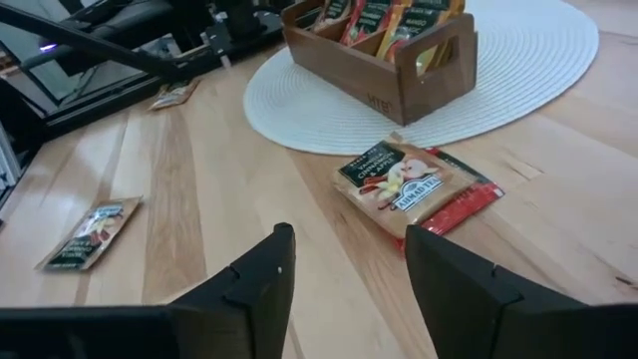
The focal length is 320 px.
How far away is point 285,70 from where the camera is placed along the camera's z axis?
1.399 ft

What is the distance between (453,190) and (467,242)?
0.104 ft

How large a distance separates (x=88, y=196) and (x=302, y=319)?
0.286m

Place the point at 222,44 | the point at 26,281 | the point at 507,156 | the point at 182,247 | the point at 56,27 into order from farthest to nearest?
1. the point at 222,44
2. the point at 56,27
3. the point at 26,281
4. the point at 182,247
5. the point at 507,156

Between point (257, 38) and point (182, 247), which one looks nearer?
point (182, 247)

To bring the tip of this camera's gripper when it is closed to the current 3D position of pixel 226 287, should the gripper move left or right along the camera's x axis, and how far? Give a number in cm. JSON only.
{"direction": "left", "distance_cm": 2.9}

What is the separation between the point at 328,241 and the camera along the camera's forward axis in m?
0.205

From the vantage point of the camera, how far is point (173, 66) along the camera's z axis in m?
0.503

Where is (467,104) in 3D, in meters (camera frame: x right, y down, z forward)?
(0.122, -0.063, 0.266)

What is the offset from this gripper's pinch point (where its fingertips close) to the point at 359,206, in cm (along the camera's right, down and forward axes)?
(1.5, -0.2, 9.8)

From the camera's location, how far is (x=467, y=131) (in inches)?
9.55

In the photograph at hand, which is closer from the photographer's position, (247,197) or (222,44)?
(247,197)

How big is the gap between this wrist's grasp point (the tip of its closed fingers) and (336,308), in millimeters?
79

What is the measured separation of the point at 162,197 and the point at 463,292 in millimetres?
282

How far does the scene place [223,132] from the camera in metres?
0.353

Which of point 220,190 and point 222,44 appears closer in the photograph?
point 220,190

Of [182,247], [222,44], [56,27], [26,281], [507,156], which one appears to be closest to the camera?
[507,156]

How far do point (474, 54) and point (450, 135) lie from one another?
2.94 inches

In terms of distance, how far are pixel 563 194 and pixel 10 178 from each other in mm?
579

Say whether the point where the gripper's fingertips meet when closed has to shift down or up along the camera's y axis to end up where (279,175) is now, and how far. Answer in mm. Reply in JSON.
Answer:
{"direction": "up", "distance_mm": 23}

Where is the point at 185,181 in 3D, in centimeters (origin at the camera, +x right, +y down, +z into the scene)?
(-12.5, 0.1, 30.2)

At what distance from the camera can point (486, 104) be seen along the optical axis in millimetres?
259

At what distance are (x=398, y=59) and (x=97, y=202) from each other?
310 millimetres

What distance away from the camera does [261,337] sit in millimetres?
67

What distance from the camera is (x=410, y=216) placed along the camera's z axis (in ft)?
0.615

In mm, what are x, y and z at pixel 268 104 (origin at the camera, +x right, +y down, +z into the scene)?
(-58, -87, 368)

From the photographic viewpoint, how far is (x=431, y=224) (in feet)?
0.609
